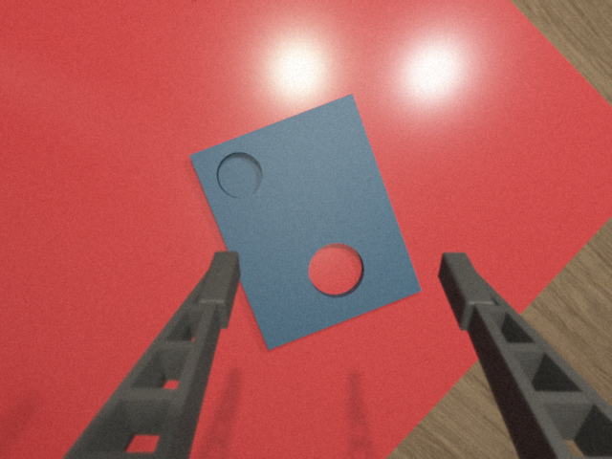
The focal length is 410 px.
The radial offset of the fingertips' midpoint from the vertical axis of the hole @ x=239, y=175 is 7cm.
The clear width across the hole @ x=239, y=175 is 4cm.
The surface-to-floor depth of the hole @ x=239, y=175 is 1cm.
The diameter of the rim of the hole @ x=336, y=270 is 5cm.
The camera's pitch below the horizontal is 83 deg.
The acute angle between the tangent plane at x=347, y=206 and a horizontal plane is 0 deg.
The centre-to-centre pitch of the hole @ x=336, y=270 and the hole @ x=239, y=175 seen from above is 13cm.
